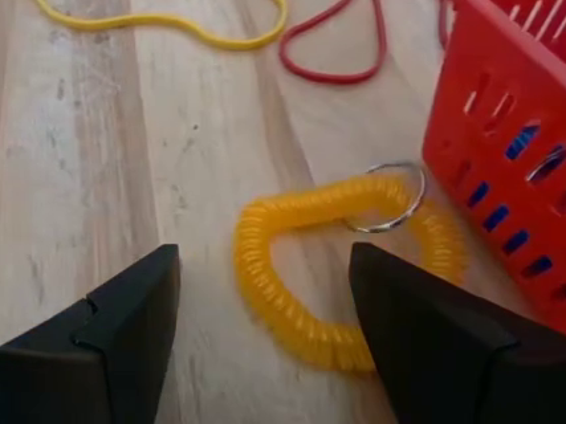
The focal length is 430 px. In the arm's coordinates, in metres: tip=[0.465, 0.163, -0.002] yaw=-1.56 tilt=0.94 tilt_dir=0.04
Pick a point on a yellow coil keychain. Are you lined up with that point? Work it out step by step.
Yellow coil keychain: pixel (326, 285)
Spot straight below the gripper: (263, 260)
Error right in the picture ≈ 0.015 m
Error up in the picture ≈ -0.007 m
Picture right, in the arm's axes = (cos(yaw), sin(yaw)) = (cos(-1.56), sin(-1.56)) = (0.011, -1.000)
Picture up, in the arm's axes = (-sin(yaw), cos(yaw)) = (1.000, 0.011)
Move = error right × picture right + error up × picture up = 0.015 × (0.011, -1.000) + (-0.007) × (1.000, 0.011) = (-0.007, -0.015) m
New position = tip + move = (0.465, 0.163) + (-0.007, -0.015) = (0.458, 0.148) m
Length of the move = √((-0.007)² + (-0.015)²) = 0.017 m
Lined up (within 0.02 m)? 0.017 < 0.02, so yes
